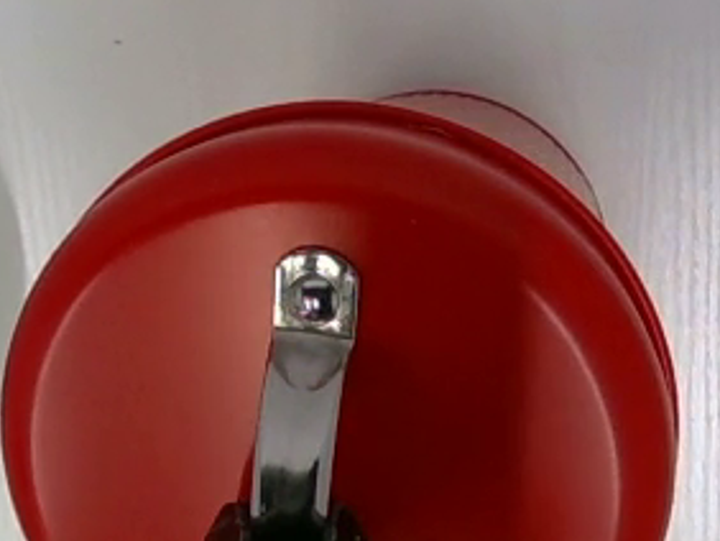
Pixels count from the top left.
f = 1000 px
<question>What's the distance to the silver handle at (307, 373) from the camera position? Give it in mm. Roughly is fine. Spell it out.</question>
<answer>one hundred thirty-four millimetres</answer>
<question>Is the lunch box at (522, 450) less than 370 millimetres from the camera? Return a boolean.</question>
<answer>true</answer>
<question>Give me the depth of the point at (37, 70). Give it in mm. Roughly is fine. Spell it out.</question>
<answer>three hundred twenty-three millimetres</answer>
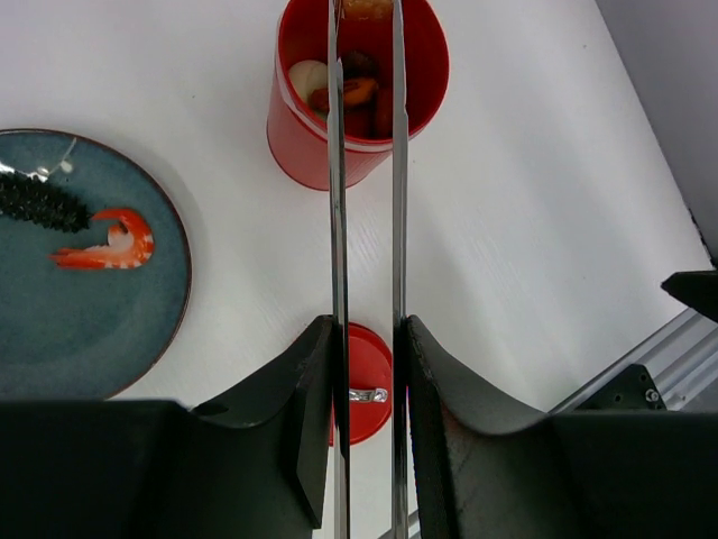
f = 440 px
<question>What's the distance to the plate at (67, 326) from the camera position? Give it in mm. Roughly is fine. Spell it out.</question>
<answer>three hundred thirty-seven millimetres</answer>
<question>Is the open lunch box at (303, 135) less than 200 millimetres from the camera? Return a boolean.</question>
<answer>false</answer>
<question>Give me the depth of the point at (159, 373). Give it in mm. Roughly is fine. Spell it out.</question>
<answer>three hundred sixty-one millimetres</answer>
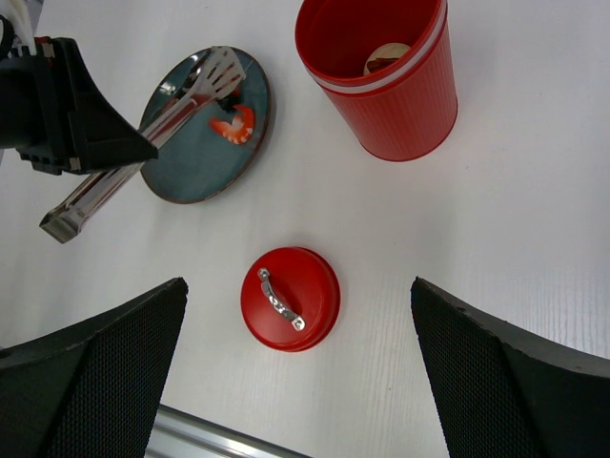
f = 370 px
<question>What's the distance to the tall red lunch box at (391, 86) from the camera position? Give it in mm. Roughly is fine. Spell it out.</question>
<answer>two hundred fifty-three millimetres</answer>
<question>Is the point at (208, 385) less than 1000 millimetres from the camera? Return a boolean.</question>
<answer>true</answer>
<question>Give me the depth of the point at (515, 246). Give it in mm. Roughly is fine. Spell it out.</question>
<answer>three hundred twenty-one millimetres</answer>
